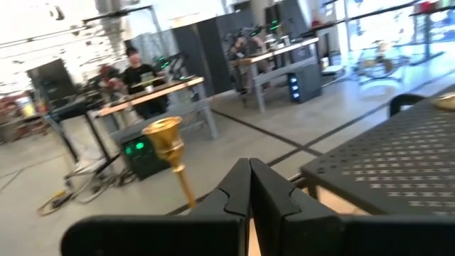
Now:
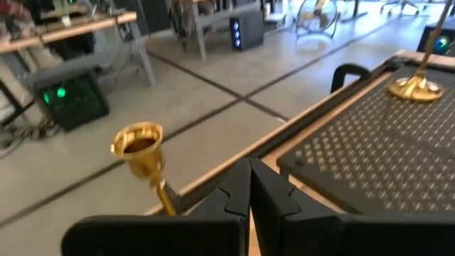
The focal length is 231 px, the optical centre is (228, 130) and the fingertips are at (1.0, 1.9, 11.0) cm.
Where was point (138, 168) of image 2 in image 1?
[158, 143]
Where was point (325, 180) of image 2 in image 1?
[359, 189]
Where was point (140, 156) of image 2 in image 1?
[159, 130]
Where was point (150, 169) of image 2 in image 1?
[168, 144]
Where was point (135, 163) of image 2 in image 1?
[155, 136]
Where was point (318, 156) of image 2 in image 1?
[355, 169]
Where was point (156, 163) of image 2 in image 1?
[172, 139]
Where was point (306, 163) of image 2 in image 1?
[336, 172]
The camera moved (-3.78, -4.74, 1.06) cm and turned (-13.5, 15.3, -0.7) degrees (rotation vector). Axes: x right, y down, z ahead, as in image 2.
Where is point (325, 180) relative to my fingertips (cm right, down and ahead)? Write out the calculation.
Same point in image 1: (359, 189)
Lens distortion: small
With the camera's turn undone = (359, 189) rotated by (13.5, -15.3, 0.7) degrees = (284, 131)
Shift in y = 131 - 180 = -49 px
Pixels from centre = 131 - 130 = 1 px
Depth = (focal length * move down - pixels from centre * move ahead) / shift = (231 * (-4.74) - 1 * 1.06) / (-49) = (-1094.94 - 1.06) / (-49) = -1096 / (-49) = 22.4 cm
Right of the camera = (x - centre x) * depth / focal length = (325 - 228) * 22.4 / 231 = 9.4 cm
Down from the camera = (y - centre y) * depth / focal length = (180 - 130) * 22.4 / 231 = 4.8 cm
Offset = (right, down, depth) - fingertips = (9.4, 4.8, 22.4) - (1.0, 1.9, 11.0) = (8.4, 2.9, 11.4) cm
If I closed now, would that point be between the fingertips? no
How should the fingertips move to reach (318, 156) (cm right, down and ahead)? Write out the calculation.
Same point in image 1: (355, 169)
Lens distortion: small
With the camera's turn undone = (355, 169) rotated by (13.5, -15.3, 0.7) degrees = (282, 114)
Shift in y = 114 - 156 = -42 px
Pixels from centre = 114 - 130 = -16 px
Depth = (focal length * move down - pixels from centre * move ahead) / shift = (231 * (-4.74) - (-16) * 1.06) / (-42) = (-1094.94 - (-16.96)) / (-42) = -1077.98 / (-42) = 25.7 cm
Right of the camera = (x - centre x) * depth / focal length = (318 - 228) * 25.7 / 231 = 10.0 cm
Down from the camera = (y - centre y) * depth / focal length = (156 - 130) * 25.7 / 231 = 2.9 cm
Offset = (right, down, depth) - fingertips = (10.0, 2.9, 25.7) - (1.0, 1.9, 11.0) = (9.0, 1.0, 14.7) cm
If I closed now, would that point be between the fingertips? no
